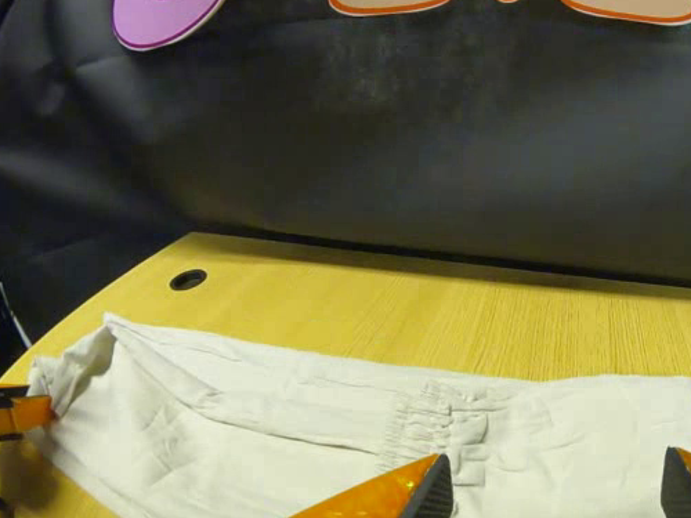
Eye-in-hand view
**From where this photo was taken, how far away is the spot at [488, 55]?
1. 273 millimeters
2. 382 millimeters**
2.

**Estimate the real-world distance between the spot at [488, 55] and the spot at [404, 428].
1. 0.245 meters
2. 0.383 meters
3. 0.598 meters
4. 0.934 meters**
2.

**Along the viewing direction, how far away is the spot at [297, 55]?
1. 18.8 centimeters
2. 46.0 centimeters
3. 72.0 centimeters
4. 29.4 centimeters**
2.

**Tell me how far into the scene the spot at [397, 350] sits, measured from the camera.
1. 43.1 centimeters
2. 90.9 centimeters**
1.

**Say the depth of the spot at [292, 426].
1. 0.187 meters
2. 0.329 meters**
2.

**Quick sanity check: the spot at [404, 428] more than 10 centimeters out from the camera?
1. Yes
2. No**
1.

